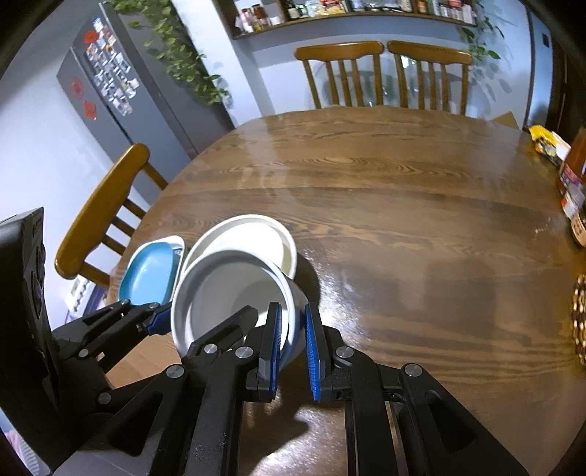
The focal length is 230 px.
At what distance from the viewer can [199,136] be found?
1.135 meters

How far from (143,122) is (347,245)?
1.288 m

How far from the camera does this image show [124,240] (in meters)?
1.318

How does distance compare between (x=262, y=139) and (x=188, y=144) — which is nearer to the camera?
(x=262, y=139)

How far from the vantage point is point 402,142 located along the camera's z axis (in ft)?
1.175

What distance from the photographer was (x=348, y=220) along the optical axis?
29.5 centimetres

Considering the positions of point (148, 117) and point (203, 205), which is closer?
point (203, 205)

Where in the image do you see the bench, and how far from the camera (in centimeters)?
(403,219), 27.1 centimeters

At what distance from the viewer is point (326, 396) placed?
0.065m

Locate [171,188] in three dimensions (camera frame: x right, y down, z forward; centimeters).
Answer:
(-30.4, -15.7, 50.2)

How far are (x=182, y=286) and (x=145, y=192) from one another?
6.101 feet

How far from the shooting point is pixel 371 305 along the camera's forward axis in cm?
22.6

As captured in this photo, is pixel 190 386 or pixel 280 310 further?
pixel 280 310

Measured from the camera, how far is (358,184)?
32.6 centimetres

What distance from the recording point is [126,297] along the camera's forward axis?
304 mm

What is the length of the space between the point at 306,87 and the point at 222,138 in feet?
2.994

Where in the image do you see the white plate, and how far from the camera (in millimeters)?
[264,234], 250 millimeters

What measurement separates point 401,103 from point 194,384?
49.28 inches

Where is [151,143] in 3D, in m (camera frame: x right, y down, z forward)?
(-0.827, -0.633, 1.040)
